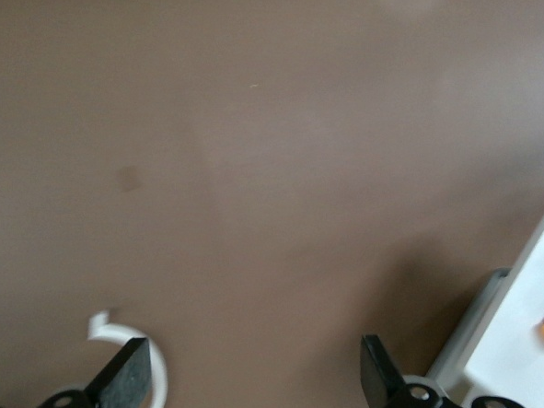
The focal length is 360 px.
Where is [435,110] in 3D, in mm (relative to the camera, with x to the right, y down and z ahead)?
(289, -164, 622)

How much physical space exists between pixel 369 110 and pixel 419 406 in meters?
0.54

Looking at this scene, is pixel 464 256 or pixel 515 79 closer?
pixel 464 256

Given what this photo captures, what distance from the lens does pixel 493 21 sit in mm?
673

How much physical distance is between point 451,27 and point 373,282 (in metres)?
0.48

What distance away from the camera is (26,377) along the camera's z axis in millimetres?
418

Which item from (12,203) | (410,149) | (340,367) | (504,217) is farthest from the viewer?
(504,217)

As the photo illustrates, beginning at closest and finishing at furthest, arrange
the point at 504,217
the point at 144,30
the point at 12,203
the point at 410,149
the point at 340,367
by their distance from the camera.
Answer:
the point at 12,203, the point at 144,30, the point at 340,367, the point at 410,149, the point at 504,217

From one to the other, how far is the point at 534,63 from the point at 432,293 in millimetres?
515

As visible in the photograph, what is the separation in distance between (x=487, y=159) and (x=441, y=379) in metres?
0.40

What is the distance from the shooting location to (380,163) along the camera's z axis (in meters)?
0.58

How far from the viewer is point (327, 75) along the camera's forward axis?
0.56m

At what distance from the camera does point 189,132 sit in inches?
19.15

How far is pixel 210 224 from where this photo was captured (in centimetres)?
49.2

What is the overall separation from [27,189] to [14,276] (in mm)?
103

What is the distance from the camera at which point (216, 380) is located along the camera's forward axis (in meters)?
0.49

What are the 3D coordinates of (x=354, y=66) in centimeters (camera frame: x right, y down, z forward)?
(13.3, -22.0, 57.2)

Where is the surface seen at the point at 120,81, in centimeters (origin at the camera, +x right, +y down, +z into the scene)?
(-19.4, -15.7, 46.0)

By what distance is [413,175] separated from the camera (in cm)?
60.3

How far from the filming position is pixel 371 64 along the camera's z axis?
58.2 cm

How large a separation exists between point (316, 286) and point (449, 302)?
264 millimetres

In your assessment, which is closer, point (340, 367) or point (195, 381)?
point (195, 381)

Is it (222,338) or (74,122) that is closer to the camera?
(74,122)
